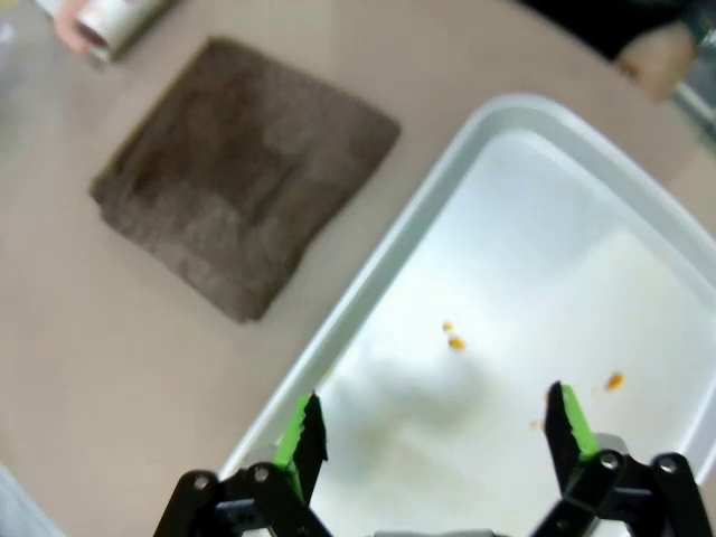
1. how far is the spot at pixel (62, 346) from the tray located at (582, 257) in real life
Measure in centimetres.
Roughly 37.1 cm
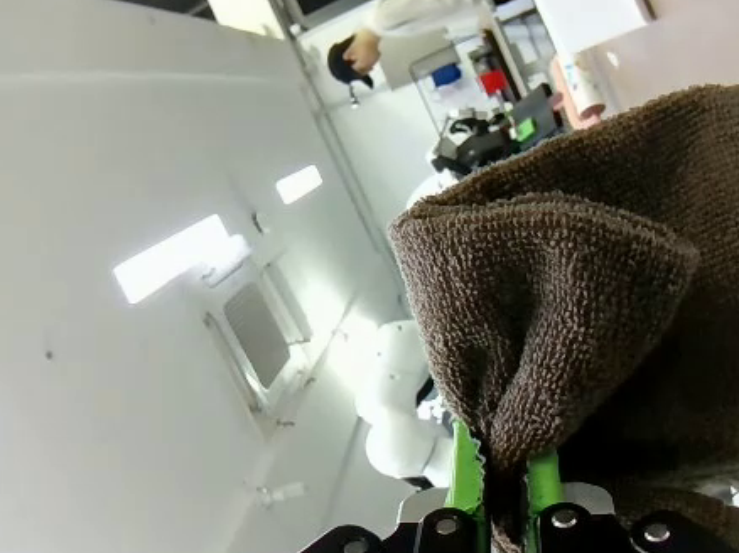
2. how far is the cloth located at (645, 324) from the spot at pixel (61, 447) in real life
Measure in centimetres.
Roughly 203.9 cm
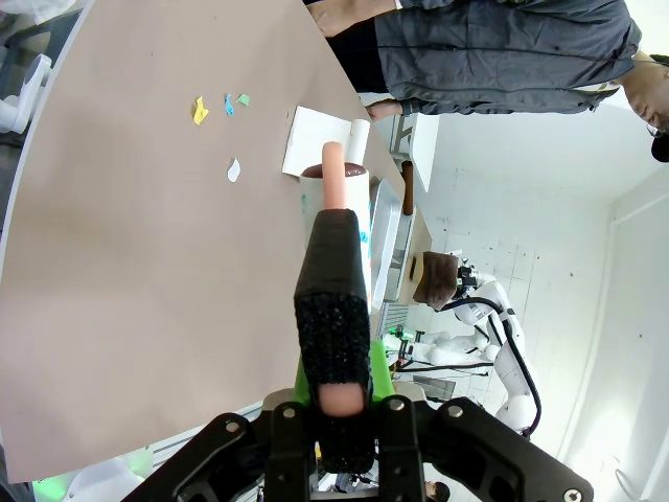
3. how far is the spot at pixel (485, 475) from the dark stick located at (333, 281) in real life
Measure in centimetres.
Roughly 6.9 cm
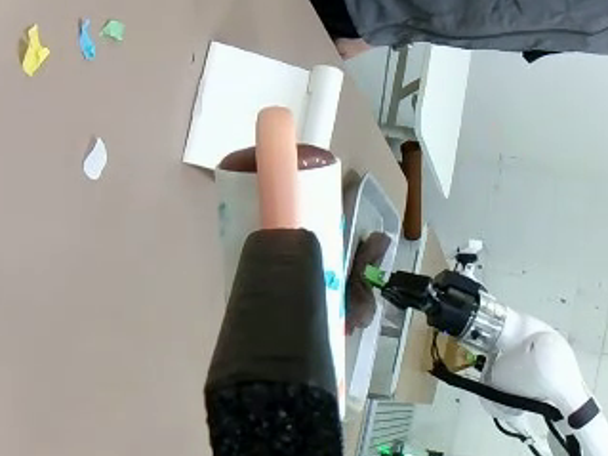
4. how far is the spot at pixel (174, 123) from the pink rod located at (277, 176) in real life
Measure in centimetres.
Roughly 37.5 cm
